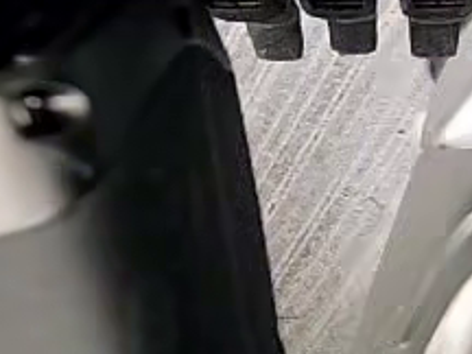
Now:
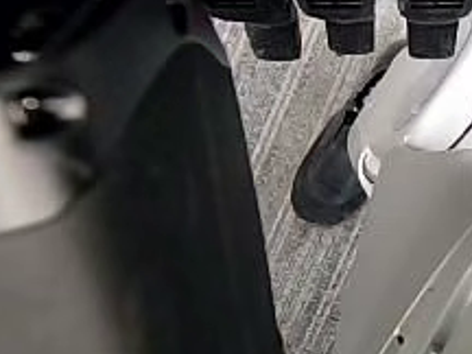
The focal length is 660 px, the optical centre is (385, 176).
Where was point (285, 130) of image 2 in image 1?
hidden
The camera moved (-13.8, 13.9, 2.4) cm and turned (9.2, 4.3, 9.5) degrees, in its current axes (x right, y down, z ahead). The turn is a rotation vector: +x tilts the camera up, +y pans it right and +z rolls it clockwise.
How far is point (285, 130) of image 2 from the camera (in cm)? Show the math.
Same point in image 1: hidden, so can't triangulate
Estimated depth ≈ 60.0 cm
